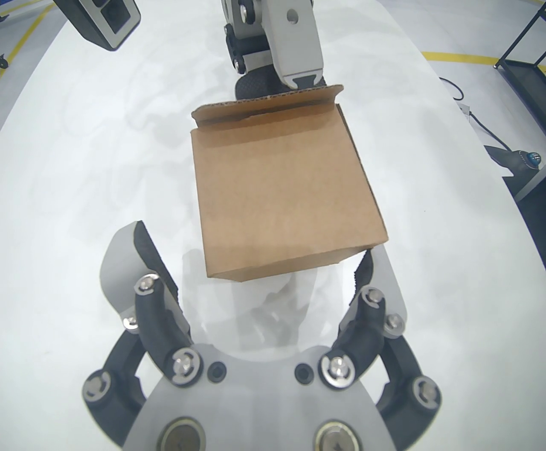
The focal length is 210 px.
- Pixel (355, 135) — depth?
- 225 millimetres from the camera.
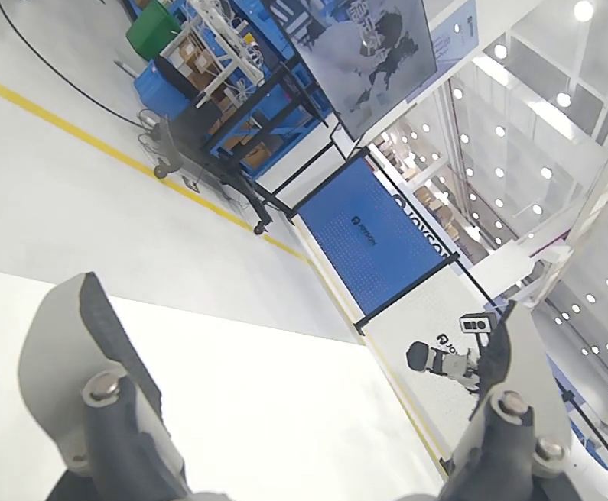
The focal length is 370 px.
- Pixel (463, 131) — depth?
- 6143 millimetres from the camera.
